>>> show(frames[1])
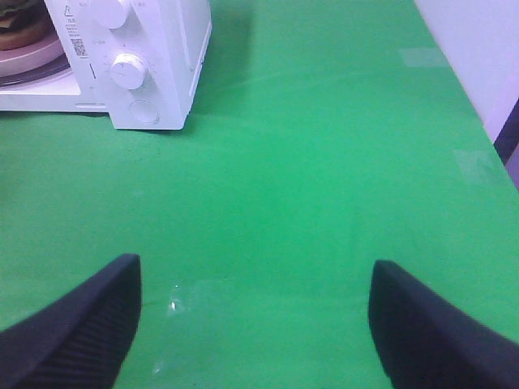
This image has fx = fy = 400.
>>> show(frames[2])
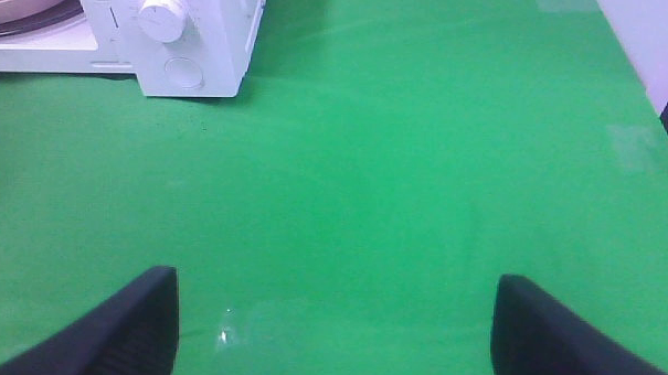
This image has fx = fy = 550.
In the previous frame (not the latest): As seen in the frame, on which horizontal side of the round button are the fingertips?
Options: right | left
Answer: right
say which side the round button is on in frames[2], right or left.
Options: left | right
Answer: left
